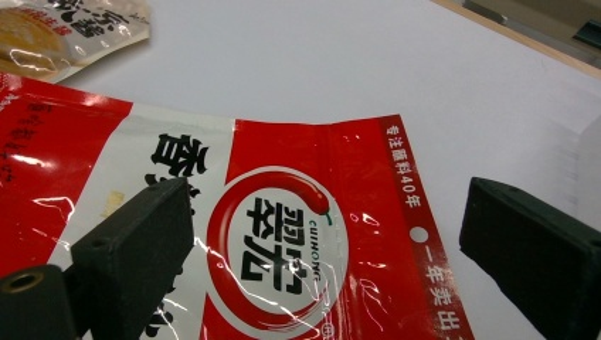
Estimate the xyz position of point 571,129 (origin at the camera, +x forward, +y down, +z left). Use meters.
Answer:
(0.252, -0.033, -0.225)

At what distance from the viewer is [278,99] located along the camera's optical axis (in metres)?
0.207

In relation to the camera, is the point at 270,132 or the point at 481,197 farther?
the point at 270,132

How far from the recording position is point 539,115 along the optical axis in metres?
0.256

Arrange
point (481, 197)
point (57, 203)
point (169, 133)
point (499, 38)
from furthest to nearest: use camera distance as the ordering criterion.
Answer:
point (499, 38) > point (169, 133) > point (57, 203) > point (481, 197)

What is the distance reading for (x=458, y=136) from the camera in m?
0.219

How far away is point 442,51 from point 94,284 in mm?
321

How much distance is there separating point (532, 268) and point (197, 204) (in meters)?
0.126

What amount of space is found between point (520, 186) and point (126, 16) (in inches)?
11.63

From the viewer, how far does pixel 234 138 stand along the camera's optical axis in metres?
0.178

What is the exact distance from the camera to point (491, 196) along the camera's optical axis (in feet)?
0.275

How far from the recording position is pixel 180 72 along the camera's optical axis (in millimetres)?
206

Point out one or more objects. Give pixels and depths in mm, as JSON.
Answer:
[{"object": "printed red pouch", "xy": [284, 234], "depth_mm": 141}]

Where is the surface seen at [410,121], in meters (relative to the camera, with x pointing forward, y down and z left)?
(0.220, -0.035, -0.079)

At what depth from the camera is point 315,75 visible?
0.231 m

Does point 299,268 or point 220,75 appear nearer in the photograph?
point 299,268

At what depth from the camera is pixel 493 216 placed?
0.271 feet

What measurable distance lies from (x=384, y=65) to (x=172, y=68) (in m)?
0.166
